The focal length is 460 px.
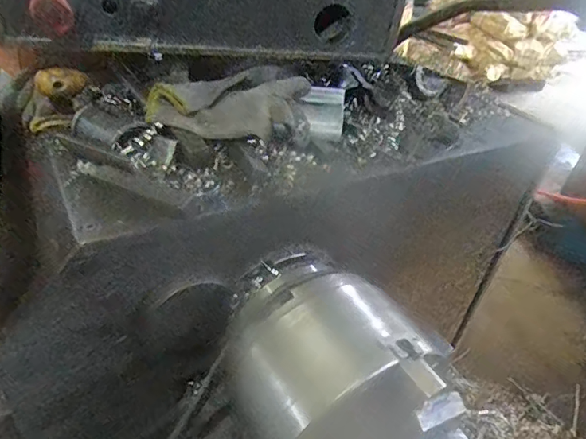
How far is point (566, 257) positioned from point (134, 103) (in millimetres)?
2271

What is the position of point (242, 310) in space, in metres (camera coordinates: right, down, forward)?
(-0.054, 0.097, 0.487)

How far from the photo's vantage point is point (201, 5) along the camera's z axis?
50.1 centimetres

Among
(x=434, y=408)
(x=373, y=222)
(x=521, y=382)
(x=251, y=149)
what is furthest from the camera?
(x=521, y=382)

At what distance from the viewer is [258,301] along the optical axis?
47.5 cm

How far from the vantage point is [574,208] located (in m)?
2.112

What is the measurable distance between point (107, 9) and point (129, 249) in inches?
10.49

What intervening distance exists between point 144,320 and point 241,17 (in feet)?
1.146

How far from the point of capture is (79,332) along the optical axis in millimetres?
436

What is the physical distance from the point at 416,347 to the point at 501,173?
385 millimetres

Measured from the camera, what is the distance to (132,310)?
447 millimetres

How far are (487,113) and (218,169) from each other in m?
0.458

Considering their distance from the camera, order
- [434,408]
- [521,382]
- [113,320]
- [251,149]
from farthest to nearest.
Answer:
[521,382]
[251,149]
[113,320]
[434,408]

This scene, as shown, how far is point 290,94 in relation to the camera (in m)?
0.512

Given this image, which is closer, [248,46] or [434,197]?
[248,46]

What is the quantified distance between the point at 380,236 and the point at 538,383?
1.429 meters

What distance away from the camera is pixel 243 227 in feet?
1.529

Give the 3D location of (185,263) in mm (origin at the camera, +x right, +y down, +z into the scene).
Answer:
(-105, 43, 446)

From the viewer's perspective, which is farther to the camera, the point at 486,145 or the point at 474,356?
the point at 474,356

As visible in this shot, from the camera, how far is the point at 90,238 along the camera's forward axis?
1.283 ft

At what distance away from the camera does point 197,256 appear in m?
0.449

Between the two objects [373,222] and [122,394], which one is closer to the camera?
[122,394]

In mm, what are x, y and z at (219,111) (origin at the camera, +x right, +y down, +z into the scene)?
(-81, -119, 502)
